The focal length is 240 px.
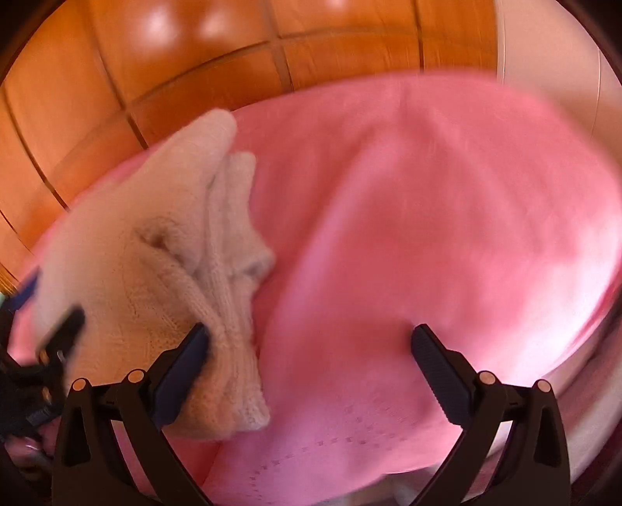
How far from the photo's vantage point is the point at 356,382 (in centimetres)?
10.1

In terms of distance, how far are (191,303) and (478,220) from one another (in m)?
0.182

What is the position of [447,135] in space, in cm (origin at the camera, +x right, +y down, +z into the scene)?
(14.8, -13.7, 20.1)

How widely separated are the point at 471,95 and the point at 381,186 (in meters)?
0.351

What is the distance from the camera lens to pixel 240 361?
0.108 m

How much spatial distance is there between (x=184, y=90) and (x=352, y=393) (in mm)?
622

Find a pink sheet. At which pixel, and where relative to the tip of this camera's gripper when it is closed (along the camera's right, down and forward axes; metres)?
(427, 194), offset (0.085, -0.086, 0.026)

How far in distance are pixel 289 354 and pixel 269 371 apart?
14 mm

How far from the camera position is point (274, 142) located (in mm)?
258

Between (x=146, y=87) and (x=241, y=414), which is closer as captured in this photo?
(x=241, y=414)

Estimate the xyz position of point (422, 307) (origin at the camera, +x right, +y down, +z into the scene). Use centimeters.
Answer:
(5.7, 2.3, 11.1)

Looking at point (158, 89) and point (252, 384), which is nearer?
point (252, 384)

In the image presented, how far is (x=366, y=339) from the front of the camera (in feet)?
0.360

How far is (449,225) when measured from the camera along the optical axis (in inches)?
5.34

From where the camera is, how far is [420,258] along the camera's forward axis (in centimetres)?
12.7

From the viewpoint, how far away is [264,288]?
0.140 meters

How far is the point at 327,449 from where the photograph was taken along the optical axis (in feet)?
0.297
